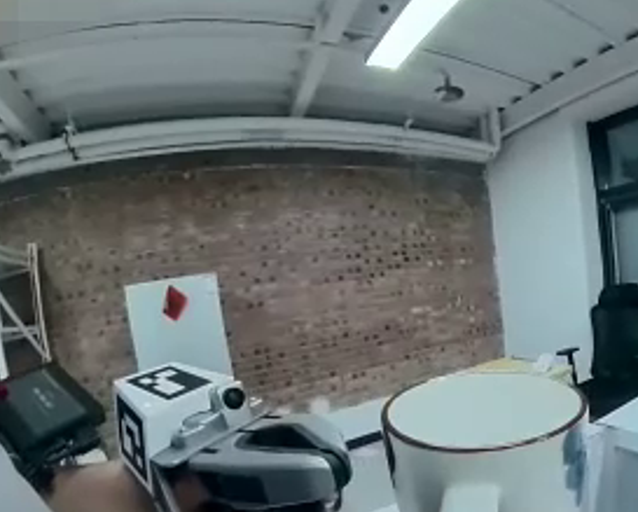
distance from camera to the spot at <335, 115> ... 132.4 in
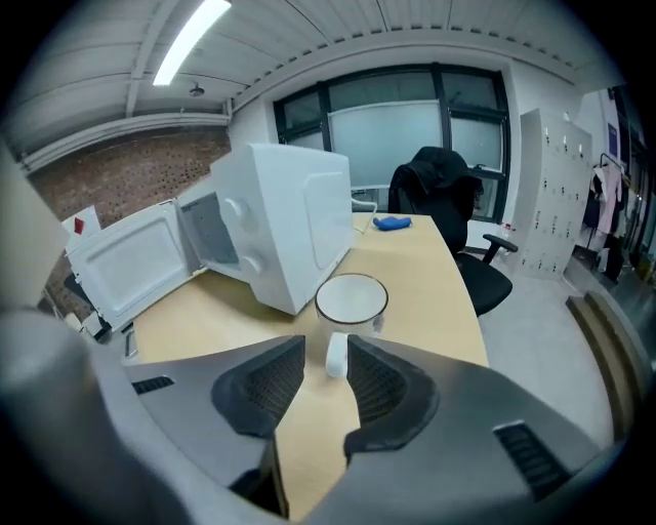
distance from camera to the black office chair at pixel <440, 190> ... 29.1 in
